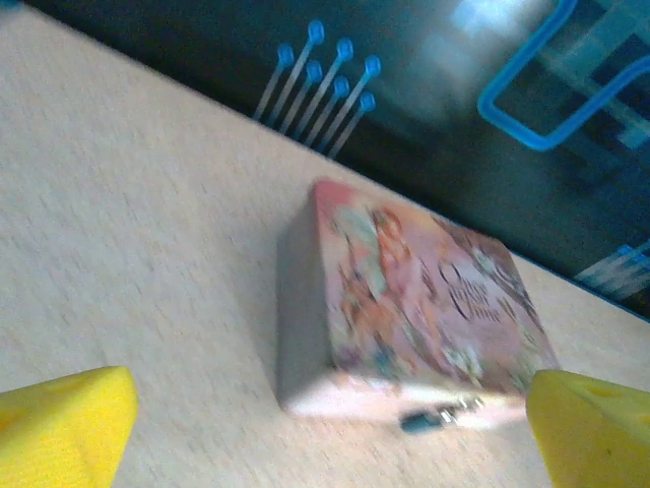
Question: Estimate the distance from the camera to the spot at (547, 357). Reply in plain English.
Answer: The camera sees the spot at (547, 357) at a depth of 35.3cm.

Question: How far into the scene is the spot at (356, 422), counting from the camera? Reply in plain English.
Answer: The depth of the spot at (356, 422) is 32.0cm.

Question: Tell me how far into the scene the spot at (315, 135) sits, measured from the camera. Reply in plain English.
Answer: Relative to the camera, the spot at (315, 135) sits at a depth of 52.3cm.

